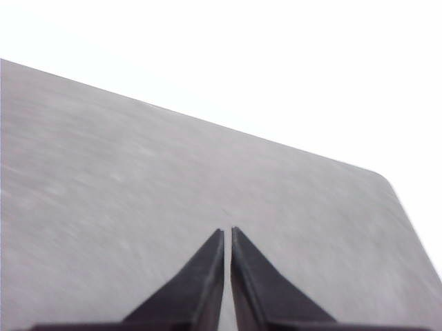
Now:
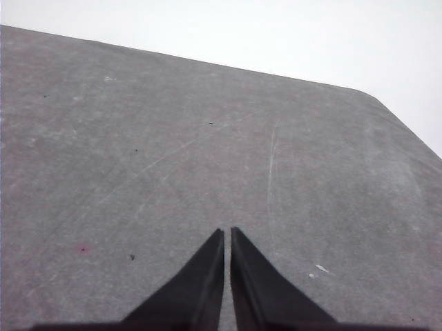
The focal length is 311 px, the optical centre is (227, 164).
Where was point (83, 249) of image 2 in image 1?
out of view
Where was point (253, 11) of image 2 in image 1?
[285, 95]
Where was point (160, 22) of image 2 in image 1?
[200, 93]
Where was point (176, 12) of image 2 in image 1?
[215, 87]
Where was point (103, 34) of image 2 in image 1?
[148, 95]
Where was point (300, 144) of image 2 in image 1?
[305, 245]
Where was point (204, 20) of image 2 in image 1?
[239, 96]
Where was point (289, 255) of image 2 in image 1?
out of view
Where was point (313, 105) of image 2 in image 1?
[328, 192]
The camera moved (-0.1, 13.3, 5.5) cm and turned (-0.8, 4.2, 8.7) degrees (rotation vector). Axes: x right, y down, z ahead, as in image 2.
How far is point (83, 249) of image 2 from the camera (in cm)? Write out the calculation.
In image 1: out of view, so can't triangulate
Estimated depth ≈ 23.9 cm
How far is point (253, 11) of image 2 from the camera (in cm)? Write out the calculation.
In image 1: (285, 95)
Lens distortion: small
Without the rotation = (285, 95) rotated by (0.8, -4.2, -8.7) degrees = (251, 85)
Disparity in y = 85 - 11 = 74 px
Pixels from centre = 85 - 164 = -79 px
Depth = (focal length * move down - pixels from centre * move ahead) / disparity = (311 * 13.3 - (-79) * 5.5) / 74 = (4136.3 - (-434.5)) / 74 = 4570.8 / 74 = 61.8 cm
